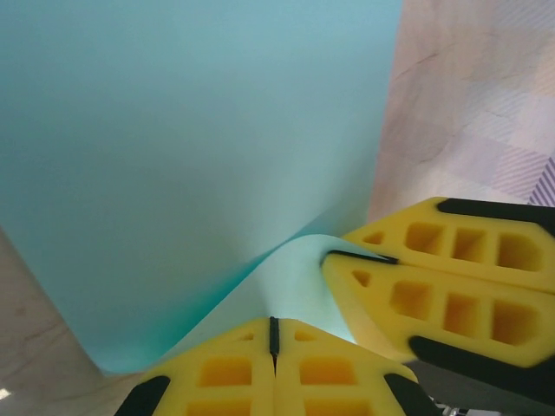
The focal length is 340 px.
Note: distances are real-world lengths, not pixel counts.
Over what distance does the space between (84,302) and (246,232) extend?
0.038 m

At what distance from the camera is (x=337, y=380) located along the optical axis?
7.1 centimetres

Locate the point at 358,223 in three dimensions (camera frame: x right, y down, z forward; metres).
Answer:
(0.032, 0.005, 0.126)

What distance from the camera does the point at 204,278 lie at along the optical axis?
0.080 m

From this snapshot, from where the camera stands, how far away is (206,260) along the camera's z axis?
7.8 cm

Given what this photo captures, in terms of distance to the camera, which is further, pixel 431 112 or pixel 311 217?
pixel 431 112

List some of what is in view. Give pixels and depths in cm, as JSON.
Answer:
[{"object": "sheet", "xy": [191, 147], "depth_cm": 6.3}]

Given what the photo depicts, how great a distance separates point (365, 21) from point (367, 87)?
0.057 ft

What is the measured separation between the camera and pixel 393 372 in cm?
6.2

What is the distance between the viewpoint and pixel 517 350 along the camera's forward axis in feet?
0.253

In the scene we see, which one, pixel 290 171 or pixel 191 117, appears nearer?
pixel 191 117

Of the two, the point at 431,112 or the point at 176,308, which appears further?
the point at 431,112

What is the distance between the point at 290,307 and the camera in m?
0.108

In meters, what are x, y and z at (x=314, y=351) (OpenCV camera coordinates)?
(0.009, 0.030, 0.071)

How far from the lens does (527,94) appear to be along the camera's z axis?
0.232m

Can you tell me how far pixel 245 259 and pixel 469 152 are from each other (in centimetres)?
16.2

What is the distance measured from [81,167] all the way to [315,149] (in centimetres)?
5.6

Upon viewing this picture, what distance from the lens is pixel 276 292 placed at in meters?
0.102
